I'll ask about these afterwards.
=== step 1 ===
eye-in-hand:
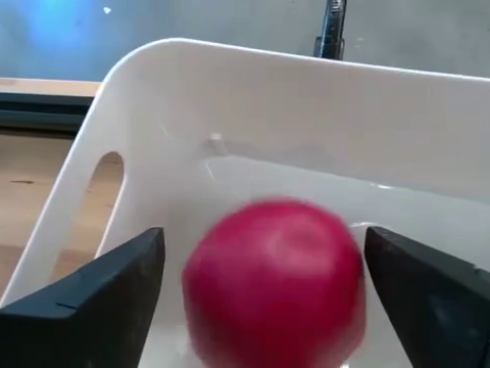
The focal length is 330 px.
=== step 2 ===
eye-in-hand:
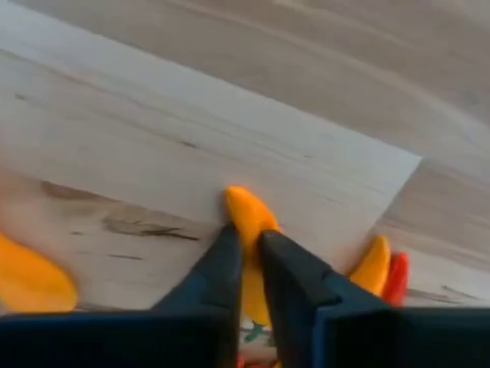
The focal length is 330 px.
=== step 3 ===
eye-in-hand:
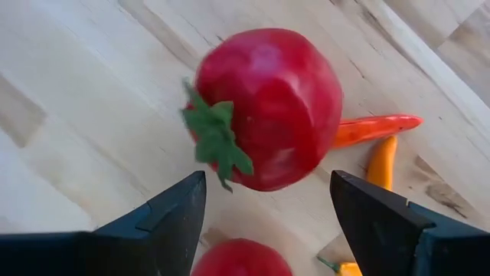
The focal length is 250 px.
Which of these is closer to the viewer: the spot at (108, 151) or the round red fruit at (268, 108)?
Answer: I'd say the round red fruit at (268, 108).
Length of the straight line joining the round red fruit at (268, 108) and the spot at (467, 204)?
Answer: Around 149 mm.
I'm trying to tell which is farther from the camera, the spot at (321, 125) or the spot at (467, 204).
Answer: The spot at (467, 204) is deeper.
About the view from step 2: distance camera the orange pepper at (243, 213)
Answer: Close to 100 mm.
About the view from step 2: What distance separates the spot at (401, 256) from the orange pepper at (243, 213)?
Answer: Close to 60 mm.
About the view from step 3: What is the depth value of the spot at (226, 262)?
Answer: The spot at (226, 262) sits about 126 mm away.
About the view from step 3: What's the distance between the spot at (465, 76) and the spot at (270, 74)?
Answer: They're about 125 mm apart.
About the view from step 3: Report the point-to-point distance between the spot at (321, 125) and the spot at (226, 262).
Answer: The distance is about 86 mm.
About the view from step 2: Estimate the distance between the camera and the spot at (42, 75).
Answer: 78 mm from the camera.
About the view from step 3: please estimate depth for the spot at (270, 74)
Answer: It's 82 mm away.
